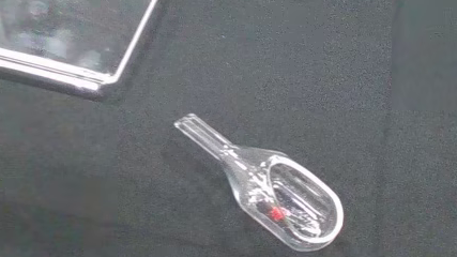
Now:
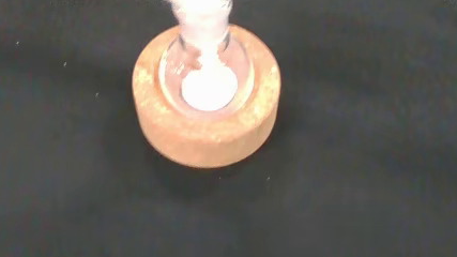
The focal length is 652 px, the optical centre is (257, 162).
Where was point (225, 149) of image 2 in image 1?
out of view
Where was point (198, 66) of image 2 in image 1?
out of view
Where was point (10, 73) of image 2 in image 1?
out of view
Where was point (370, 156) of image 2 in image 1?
out of view
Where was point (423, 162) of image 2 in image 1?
out of view
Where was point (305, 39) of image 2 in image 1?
[0, 192]
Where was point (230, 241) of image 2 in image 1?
out of view
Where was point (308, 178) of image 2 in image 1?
out of view
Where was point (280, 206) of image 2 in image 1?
out of view
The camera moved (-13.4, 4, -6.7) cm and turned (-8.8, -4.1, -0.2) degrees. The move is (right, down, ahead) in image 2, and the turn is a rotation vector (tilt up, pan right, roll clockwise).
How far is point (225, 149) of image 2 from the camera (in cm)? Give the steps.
In image 1: out of view, so can't triangulate
Depth ≈ 34.1 cm
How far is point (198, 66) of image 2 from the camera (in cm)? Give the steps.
In image 1: out of view, so can't triangulate
Depth ≈ 33.0 cm
